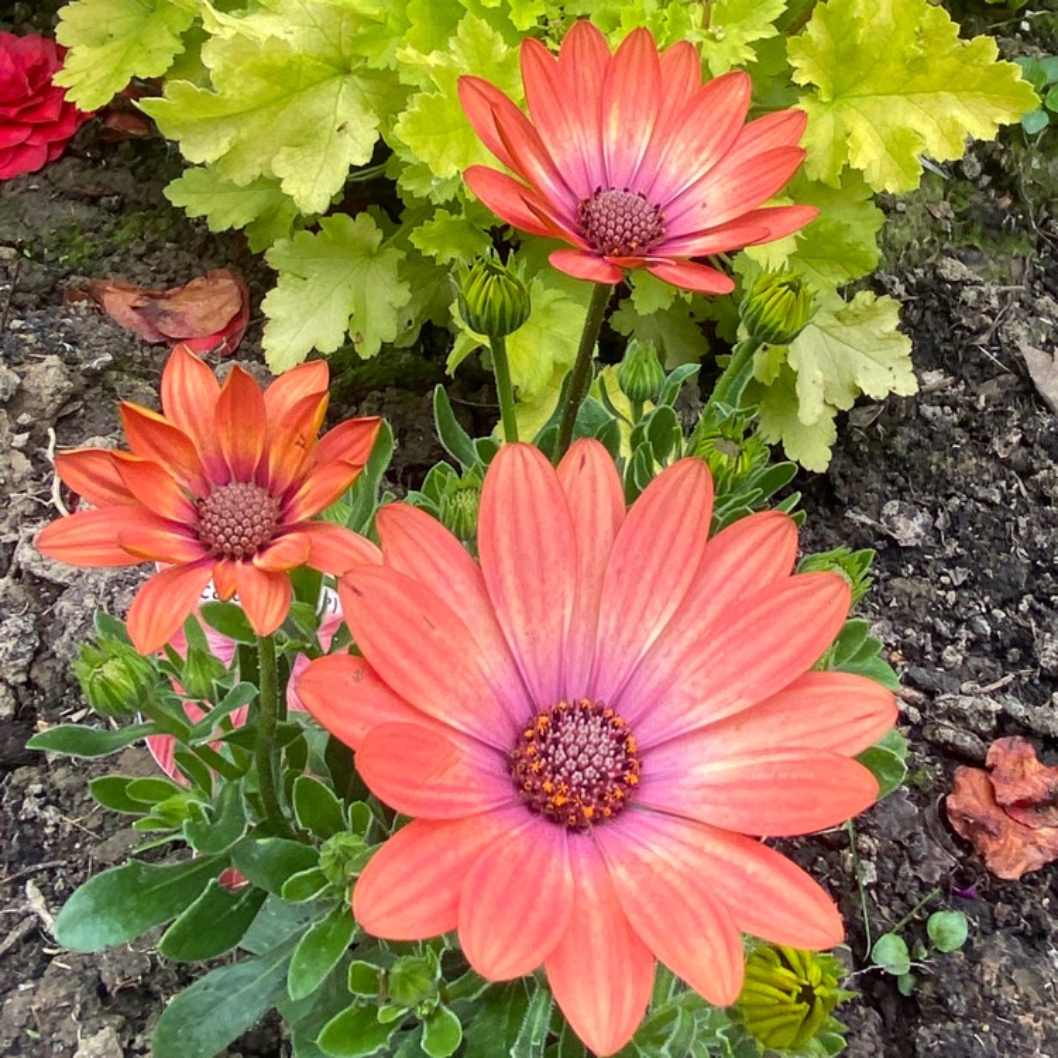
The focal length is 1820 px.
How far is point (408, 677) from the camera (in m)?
0.197
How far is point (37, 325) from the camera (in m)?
0.395
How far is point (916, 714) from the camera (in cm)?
35.4
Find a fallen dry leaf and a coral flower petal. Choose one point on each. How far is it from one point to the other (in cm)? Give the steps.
Fallen dry leaf: pixel (181, 311), depth ≈ 40.5 cm
Coral flower petal: pixel (529, 563), depth ≈ 21.2 cm
Offset in the image plane ≈ 9.4 cm
Depth offset = 40.5 − 21.2 = 19.3 cm
Straight-line distance = √(offset in the image plane² + depth offset²) = √(9.4² + 19.3²) = 21.5 cm
